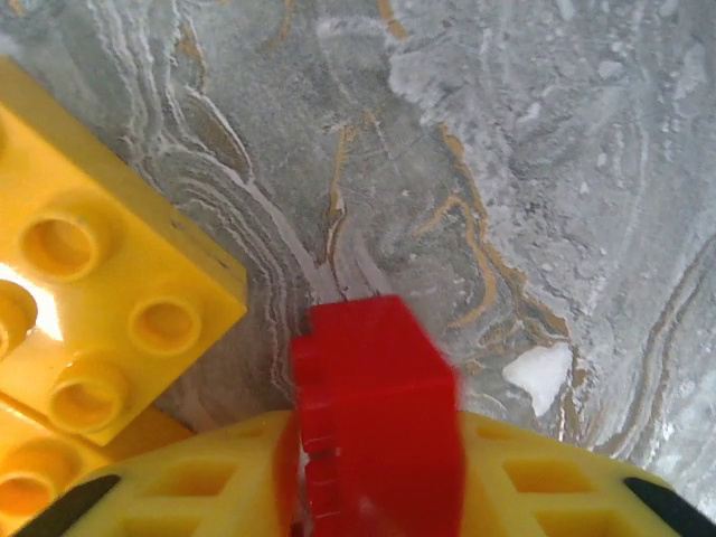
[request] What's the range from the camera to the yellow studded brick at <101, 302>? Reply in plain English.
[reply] The camera is separated from the yellow studded brick at <101, 302> by 2.3 in.
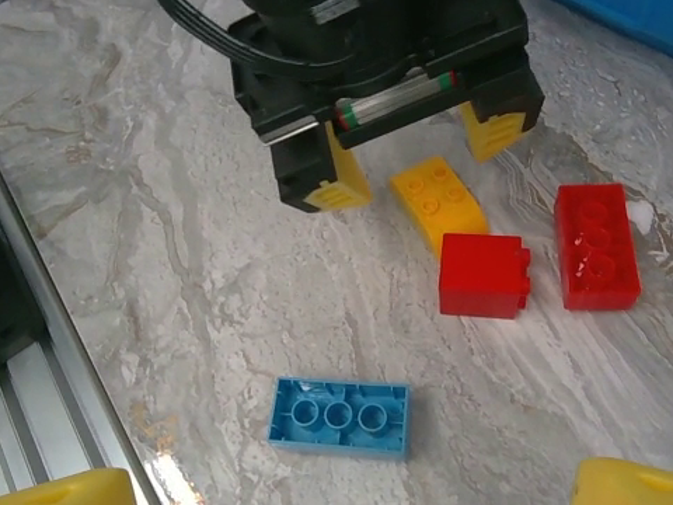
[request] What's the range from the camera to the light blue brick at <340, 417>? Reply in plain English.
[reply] The camera is separated from the light blue brick at <340, 417> by 10.1 in.
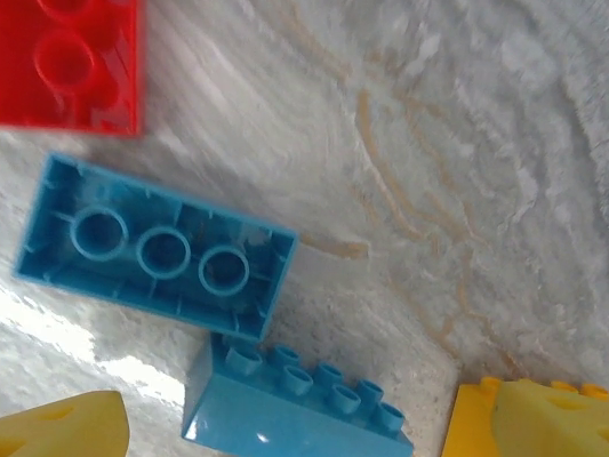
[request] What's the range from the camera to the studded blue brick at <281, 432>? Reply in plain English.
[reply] The camera is separated from the studded blue brick at <281, 432> by 4.6 in.
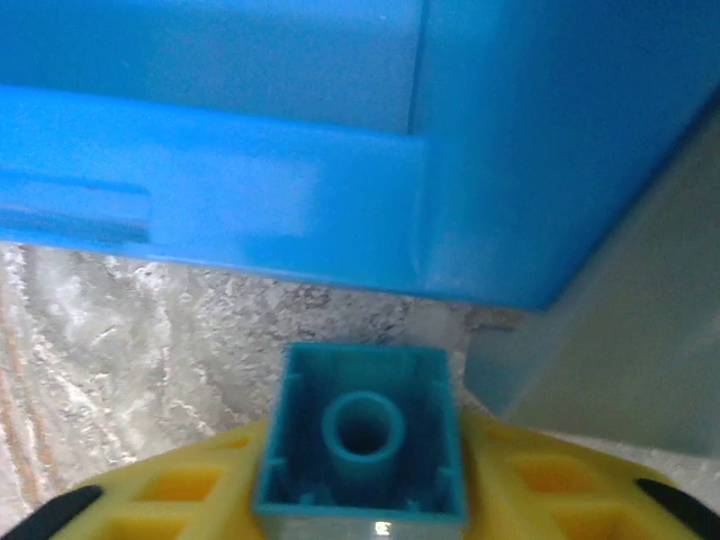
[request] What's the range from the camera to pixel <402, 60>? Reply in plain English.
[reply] The camera is separated from pixel <402, 60> by 3.8 in.
